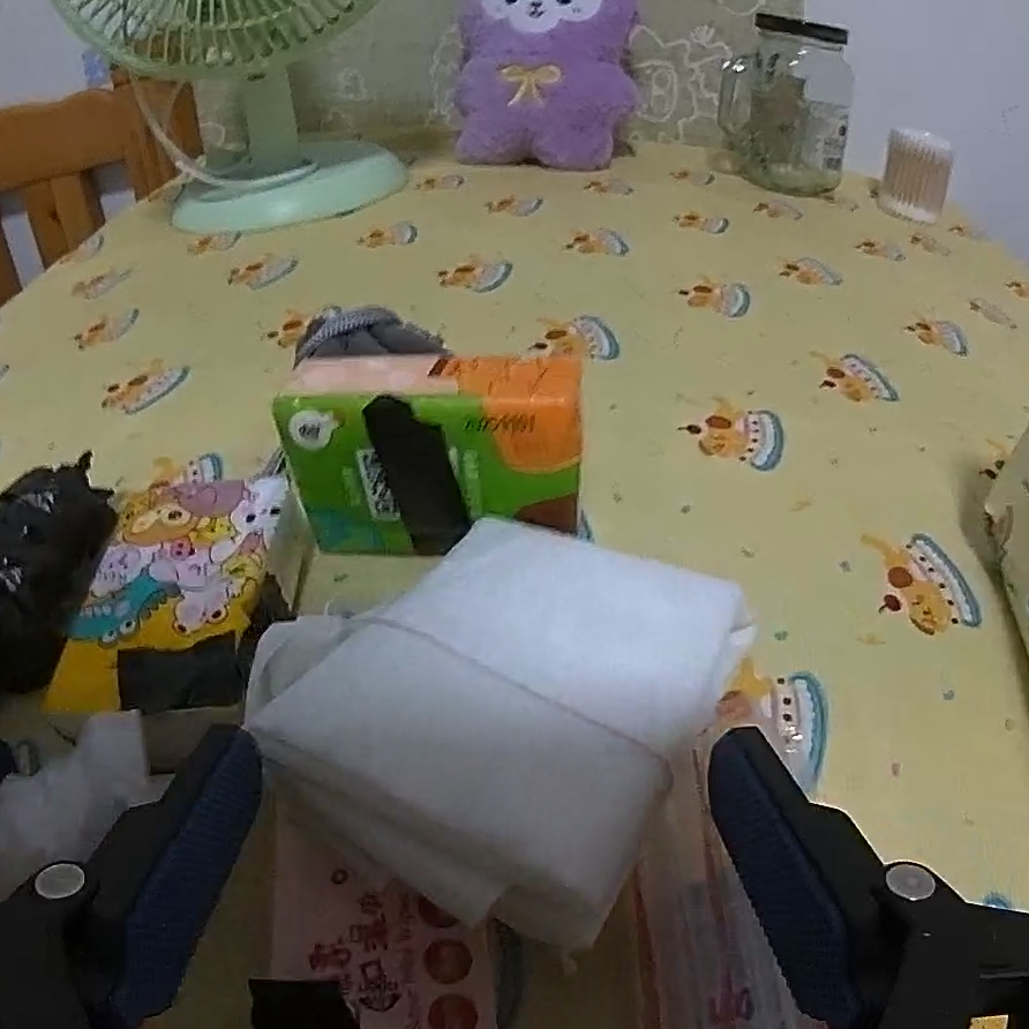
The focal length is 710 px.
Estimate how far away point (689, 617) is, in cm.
13.3
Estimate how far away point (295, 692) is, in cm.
12.1
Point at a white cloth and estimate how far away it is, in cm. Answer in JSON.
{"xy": [479, 735], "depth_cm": 11.2}
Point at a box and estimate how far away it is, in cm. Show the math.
Location: (396, 449)
Edges: (285, 455), (580, 455)
Apparent size = 580 - 285 = 295 px
Physical size ≈ 7.0 cm
Distance = focal length · physical size / apparent size = 710 · 7.0 / 295 = 16.8 cm
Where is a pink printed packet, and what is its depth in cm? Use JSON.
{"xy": [415, 974], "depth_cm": 11.0}
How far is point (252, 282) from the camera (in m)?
0.340
